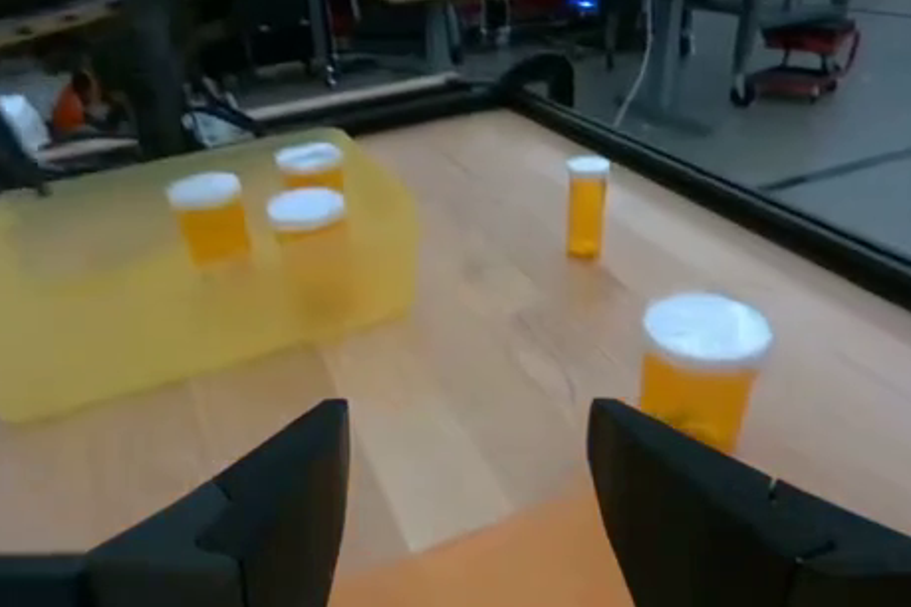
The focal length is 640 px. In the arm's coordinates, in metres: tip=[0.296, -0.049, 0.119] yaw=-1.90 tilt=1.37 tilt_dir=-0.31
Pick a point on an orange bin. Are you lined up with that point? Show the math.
Orange bin: pixel (562, 588)
Going straight down, the gripper lands: below the picture
Error right in the picture ≈ 0.031 m
Error up in the picture ≈ 0.058 m
Picture right, in the arm's axes = (cos(yaw), sin(yaw)) = (cos(-1.90), sin(-1.90)) = (-0.323, -0.946)
Picture up, in the arm's axes = (-sin(yaw), cos(yaw)) = (0.946, -0.323)
Move = error right × picture right + error up × picture up = 0.031 × (-0.323, -0.946) + 0.058 × (0.946, -0.323) = (0.045, -0.048) m
Target = tip + move = (0.296, -0.049) + (0.045, -0.048) = (0.341, -0.097) m
Distance to move = √(0.045² + (-0.048)²) = 0.066 m
Lined up (within 0.02 m)? 0.066 ≥ 0.02, so no
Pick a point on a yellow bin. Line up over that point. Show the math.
Yellow bin: pixel (165, 280)
Going straight down, the gripper lands: below the picture
Error right in the picture ≈ -0.135 m
Error up in the picture ≈ 0.191 m
Picture right, in the arm's axes = (cos(yaw), sin(yaw)) = (cos(-1.90), sin(-1.90)) = (-0.323, -0.946)
Picture up, in the arm's axes = (-sin(yaw), cos(yaw)) = (0.946, -0.323)
Move = error right × picture right + error up × picture up = -0.135 × (-0.323, -0.946) + 0.191 × (0.946, -0.323) = (0.224, 0.066) m
Target = tip + move = (0.296, -0.049) + (0.224, 0.066) = (0.520, 0.017) m
Distance to move = √(0.224² + 0.066²) = 0.234 m
Lined up to begin with (within 0.02 m)? 0.234 ≥ 0.02, so no
